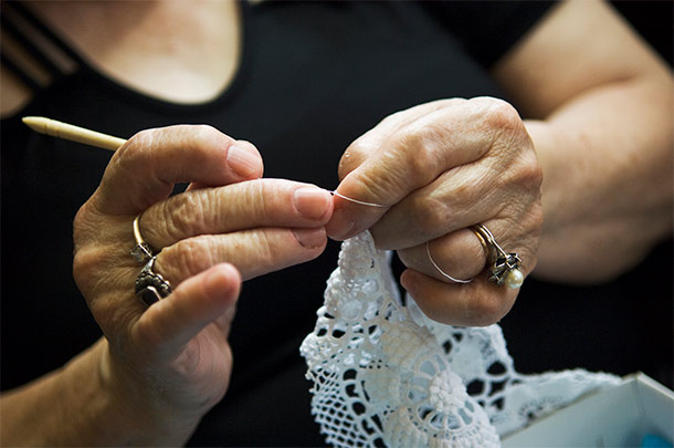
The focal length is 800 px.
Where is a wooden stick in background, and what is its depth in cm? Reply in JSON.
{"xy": [72, 133], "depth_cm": 30.1}
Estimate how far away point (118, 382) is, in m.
0.316
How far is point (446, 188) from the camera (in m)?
0.290
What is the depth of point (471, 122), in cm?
29.7
